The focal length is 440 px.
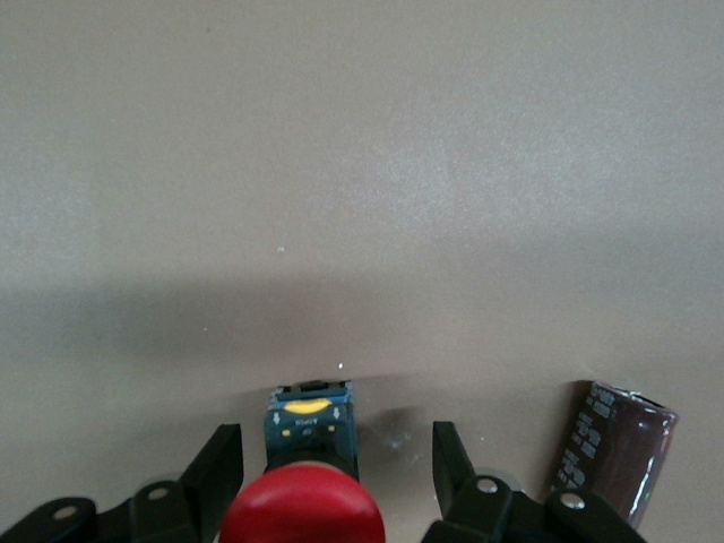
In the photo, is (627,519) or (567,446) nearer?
(627,519)

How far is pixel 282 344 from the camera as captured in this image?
0.17m

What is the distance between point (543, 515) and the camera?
0.346 ft

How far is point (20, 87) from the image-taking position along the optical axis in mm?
156

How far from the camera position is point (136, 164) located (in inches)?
6.33

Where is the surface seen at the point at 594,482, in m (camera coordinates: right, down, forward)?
(0.086, 0.078, 0.164)

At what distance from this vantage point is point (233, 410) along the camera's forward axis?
17.0cm

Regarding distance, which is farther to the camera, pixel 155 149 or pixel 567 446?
pixel 567 446

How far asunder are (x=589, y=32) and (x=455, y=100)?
0.197ft

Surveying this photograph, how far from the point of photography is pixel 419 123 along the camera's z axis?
0.17 m

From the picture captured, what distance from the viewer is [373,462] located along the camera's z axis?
0.579 ft

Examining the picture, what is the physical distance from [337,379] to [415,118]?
0.11 meters

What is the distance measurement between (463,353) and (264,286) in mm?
83

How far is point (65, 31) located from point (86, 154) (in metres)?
0.04

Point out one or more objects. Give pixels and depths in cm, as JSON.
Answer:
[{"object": "red button", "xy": [303, 510], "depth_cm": 10.1}]

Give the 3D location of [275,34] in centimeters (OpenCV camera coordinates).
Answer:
(-3.3, -8.9, 16.1)

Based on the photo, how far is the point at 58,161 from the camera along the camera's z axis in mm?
159
